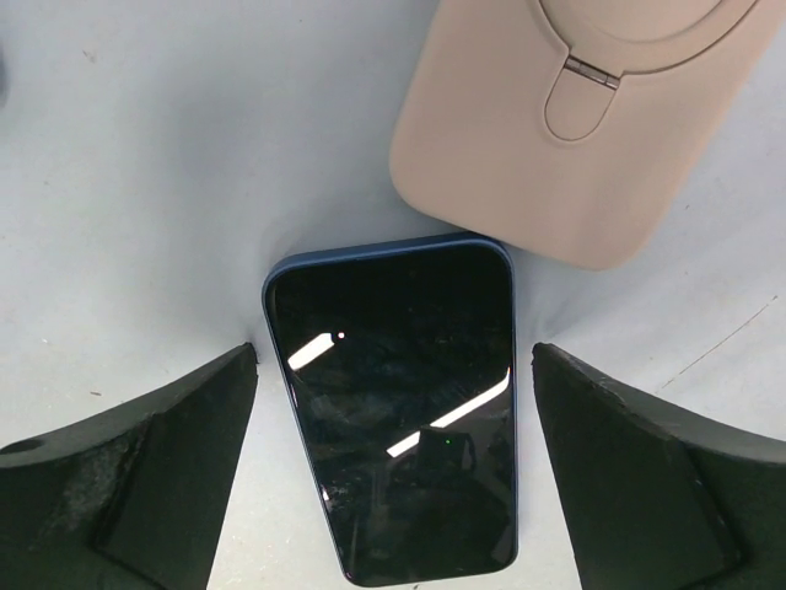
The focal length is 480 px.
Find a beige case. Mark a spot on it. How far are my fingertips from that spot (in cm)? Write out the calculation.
Where the fingertips would meet: at (391, 356), depth ~ 14.9 cm
Beige case: at (558, 119), depth ~ 12.0 cm
Ahead = object depth - fingertip depth = 12.0 - 14.9 = -2.9 cm
Right of the fingertips ~ 4.2 cm
Down from the fingertips ~ -6.3 cm
Distance = sqrt(ahead**2 + right**2 + down**2) = sqrt((-2.9)**2 + 4.2**2 + (-6.3)**2) = 8.1 cm
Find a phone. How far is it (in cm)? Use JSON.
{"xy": [394, 334], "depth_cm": 13.9}
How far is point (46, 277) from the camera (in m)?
0.14
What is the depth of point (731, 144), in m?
0.13
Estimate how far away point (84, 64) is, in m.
0.11
